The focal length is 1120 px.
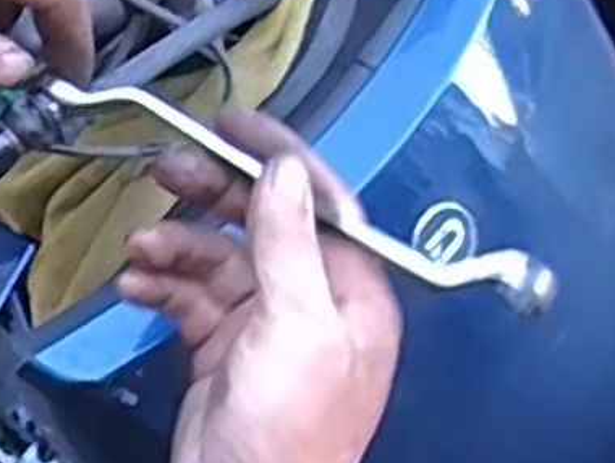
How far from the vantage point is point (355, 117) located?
49.7cm

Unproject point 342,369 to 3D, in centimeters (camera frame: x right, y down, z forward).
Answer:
(1.0, 4.1, 33.5)

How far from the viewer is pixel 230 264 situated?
0.39m

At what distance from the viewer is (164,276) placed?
0.38m

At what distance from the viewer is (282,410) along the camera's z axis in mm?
328

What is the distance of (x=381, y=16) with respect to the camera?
52.4 centimetres

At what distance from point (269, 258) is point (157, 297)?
51mm

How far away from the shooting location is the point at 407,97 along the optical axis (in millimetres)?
502

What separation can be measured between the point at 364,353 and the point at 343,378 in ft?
0.04

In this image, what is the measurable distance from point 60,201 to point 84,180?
0.02 metres

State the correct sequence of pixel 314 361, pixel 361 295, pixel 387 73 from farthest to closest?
pixel 387 73, pixel 361 295, pixel 314 361

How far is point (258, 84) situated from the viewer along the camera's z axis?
0.47m

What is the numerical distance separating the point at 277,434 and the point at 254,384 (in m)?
0.02

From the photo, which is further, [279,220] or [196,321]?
[196,321]

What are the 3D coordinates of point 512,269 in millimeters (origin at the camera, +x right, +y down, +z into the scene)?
(65, 12, 365)

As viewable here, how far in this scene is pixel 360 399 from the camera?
34.0 centimetres

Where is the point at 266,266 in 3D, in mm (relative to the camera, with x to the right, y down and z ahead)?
(-13, 11, 343)

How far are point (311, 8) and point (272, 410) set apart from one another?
8.13 inches

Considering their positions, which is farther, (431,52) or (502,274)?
(431,52)

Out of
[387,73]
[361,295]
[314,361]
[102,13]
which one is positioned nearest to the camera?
[314,361]

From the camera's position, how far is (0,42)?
1.140 ft
